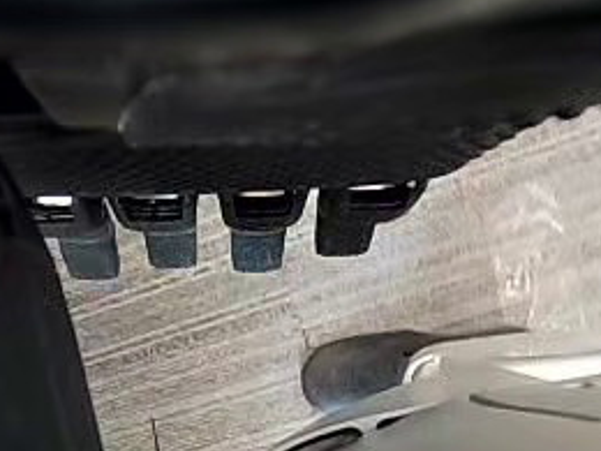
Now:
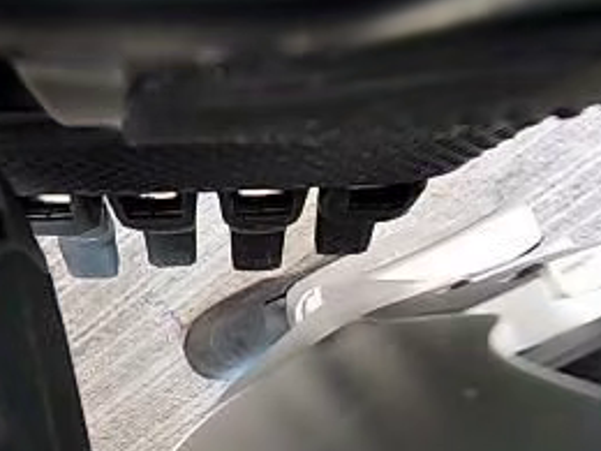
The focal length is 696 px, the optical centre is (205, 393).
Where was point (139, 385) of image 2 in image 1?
[238, 388]
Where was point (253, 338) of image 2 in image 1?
[370, 382]
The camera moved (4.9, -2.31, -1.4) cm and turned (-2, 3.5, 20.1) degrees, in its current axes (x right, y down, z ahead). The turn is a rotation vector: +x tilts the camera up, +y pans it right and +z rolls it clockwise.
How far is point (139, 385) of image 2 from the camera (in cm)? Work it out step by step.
Same point in image 1: (238, 388)
Lens distortion: small
Corrected for the turn = (238, 388) rotated by (2, -3.5, -20.1) degrees = (188, 361)
Parallax in x = 188 - 139 = 49 px
Pixels from centre = 188 - 205 = -17 px
Depth = (focal length * move right - pixels from centre * move ahead) / parallax = (696 * 4.9 - (-17) * (-1.4)) / 49 = (3410.4 - 23.8) / 49 = 3386.6 / 49 = 69.1 cm
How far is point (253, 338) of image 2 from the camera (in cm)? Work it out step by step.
Same point in image 1: (370, 382)
Lens distortion: small
Corrected for the turn = (370, 382) rotated by (2, -3.5, -20.1) degrees = (309, 310)
Parallax in x = 309 - 253 = 56 px
Pixels from centre = 309 - 205 = 104 px
Depth = (focal length * move right - pixels from centre * move ahead) / parallax = (696 * 4.9 - 104 * (-1.4)) / 56 = (3410.4 - (-145.6)) / 56 = 3556 / 56 = 63.5 cm
